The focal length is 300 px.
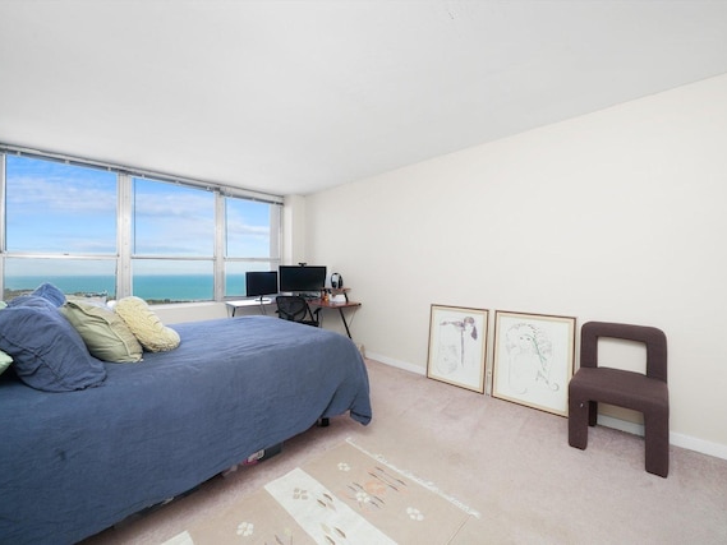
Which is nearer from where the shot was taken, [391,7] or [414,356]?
[391,7]

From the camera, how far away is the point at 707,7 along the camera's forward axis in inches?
54.4

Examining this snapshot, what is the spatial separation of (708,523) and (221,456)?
246 cm

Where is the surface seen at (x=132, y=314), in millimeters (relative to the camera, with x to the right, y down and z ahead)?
(-1395, 257, 1895)

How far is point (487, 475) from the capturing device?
5.81ft

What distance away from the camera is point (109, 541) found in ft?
4.60

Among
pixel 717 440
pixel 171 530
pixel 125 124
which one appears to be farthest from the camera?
pixel 125 124

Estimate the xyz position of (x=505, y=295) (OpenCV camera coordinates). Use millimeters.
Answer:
(1402, 228, 2897)

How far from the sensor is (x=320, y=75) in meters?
2.00

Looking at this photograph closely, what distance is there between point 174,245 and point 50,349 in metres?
3.30

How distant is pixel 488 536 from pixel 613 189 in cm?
250

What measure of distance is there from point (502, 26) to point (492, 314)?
2.31 meters

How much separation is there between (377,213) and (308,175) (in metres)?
1.08

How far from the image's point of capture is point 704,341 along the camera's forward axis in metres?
1.93

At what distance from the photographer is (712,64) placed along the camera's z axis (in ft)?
5.81

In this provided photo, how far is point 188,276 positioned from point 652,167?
5.31 meters

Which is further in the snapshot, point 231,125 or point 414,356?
point 414,356

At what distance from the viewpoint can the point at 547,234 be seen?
8.58 feet

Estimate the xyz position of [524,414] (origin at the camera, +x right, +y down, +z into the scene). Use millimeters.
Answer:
(1384, 1215, 2514)

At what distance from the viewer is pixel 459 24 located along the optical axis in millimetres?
1558

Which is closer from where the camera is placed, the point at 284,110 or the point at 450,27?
the point at 450,27

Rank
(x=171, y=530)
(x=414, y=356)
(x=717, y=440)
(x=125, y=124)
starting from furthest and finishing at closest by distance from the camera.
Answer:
(x=414, y=356)
(x=125, y=124)
(x=717, y=440)
(x=171, y=530)

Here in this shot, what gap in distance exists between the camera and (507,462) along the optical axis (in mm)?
1888
